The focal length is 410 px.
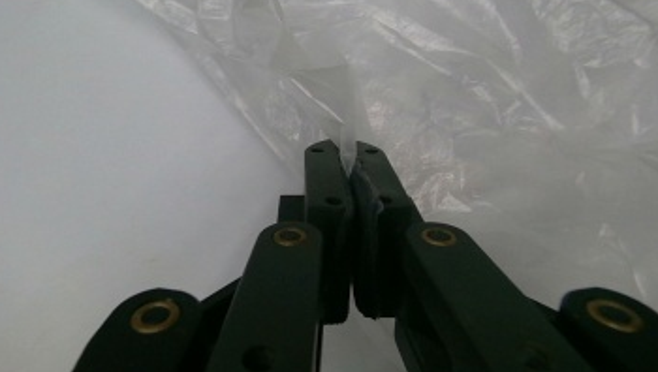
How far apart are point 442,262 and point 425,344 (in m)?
0.02

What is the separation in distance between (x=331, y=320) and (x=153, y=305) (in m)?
0.04

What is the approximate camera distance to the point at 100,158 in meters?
0.14

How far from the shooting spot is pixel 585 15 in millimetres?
164

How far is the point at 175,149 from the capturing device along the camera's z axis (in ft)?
0.45

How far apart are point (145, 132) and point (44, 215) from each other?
0.04 meters

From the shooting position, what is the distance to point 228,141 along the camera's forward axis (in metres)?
0.13

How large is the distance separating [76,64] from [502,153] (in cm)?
16.5

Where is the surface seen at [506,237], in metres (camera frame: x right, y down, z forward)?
(0.054, 0.016, 0.127)

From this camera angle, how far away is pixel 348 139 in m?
0.13

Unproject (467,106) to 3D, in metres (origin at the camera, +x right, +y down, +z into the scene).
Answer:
(0.052, -0.030, 0.154)

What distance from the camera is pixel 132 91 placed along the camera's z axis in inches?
5.76

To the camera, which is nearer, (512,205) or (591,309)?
(591,309)

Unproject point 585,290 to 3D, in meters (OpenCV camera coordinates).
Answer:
(0.041, 0.017, 0.067)

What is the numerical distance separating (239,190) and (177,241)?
0.081 ft

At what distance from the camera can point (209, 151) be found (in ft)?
0.44

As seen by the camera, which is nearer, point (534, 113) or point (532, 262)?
point (532, 262)

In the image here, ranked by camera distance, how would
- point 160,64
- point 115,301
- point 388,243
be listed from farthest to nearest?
point 160,64 > point 115,301 > point 388,243

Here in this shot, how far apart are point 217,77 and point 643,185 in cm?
14.4

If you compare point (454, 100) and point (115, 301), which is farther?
point (454, 100)

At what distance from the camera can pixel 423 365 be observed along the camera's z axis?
0.07 metres

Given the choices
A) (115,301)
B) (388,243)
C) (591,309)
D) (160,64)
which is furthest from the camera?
(160,64)

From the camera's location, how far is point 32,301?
126 mm
